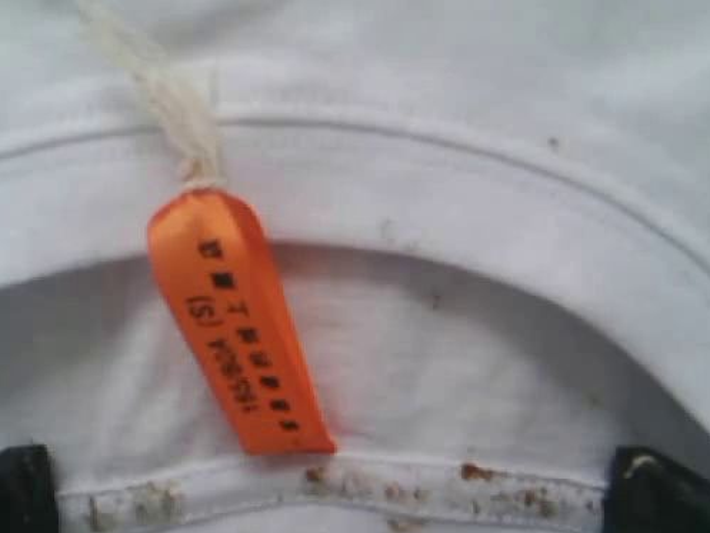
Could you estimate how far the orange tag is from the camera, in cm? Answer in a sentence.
The orange tag lies at roughly 9 cm from the camera.
